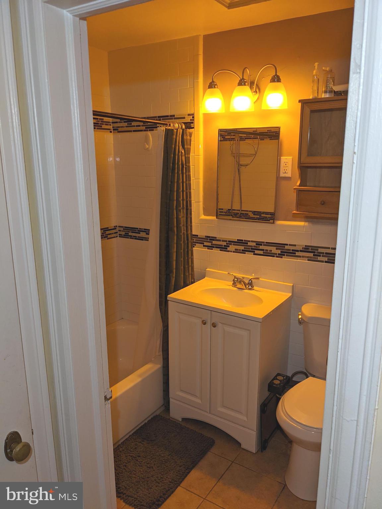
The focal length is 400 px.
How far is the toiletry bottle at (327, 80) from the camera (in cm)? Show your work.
Endpoints: (328, 67), (328, 97)
Physical span ≈ 15.4 cm
Apparent span = 97 - 67 = 30 px
Depth = focal length × physical span / apparent span = 400 × 15.4 / 30 = 205.3 cm
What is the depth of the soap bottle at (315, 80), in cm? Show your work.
Endpoints: (316, 62), (314, 98)
Physical span ≈ 18.8 cm
Apparent span = √((316 - 314)² + (98 - 62)²) = 36 px
Depth = focal length × physical span / apparent span = 400 × 18.8 / 36 = 208.9 cm
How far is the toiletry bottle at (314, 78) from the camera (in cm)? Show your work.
Endpoints: (316, 62), (314, 98)
Physical span ≈ 18.7 cm
Apparent span = √((316 - 314)² + (98 - 62)²) = 36 px
Depth = focal length × physical span / apparent span = 400 × 18.7 / 36 = 207.8 cm
